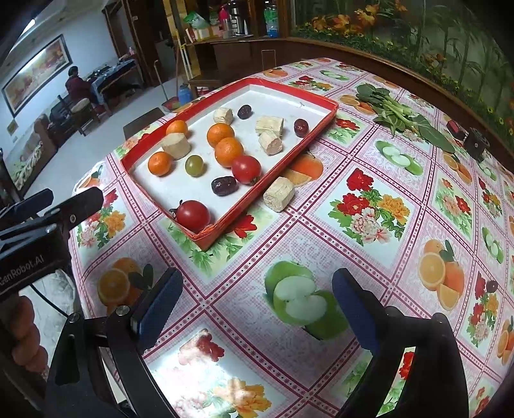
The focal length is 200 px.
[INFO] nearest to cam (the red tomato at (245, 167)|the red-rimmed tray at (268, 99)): The red tomato
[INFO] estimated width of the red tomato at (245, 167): 3.2 centimetres
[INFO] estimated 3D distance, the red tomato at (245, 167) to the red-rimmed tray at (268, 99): 21.4 centimetres
